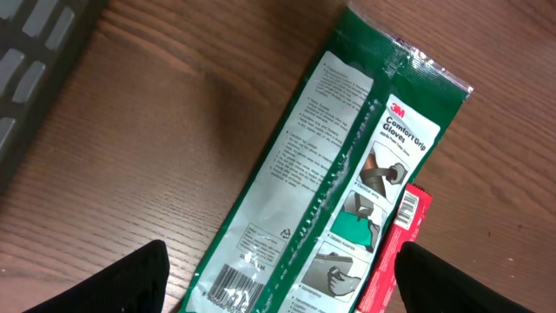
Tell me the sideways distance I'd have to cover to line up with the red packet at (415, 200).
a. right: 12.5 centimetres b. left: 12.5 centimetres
a. right: 12.5 centimetres
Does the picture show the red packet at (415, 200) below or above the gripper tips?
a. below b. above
b. above
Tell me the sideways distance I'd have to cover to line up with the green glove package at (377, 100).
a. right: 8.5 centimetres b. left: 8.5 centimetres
a. right: 8.5 centimetres
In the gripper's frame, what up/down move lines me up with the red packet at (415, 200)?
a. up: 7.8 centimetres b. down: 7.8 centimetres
b. down: 7.8 centimetres
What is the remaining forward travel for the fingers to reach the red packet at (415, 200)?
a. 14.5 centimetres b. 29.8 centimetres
a. 14.5 centimetres
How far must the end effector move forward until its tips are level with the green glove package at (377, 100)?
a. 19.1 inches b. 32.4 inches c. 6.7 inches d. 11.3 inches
c. 6.7 inches
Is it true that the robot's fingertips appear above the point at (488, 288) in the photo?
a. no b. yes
b. yes
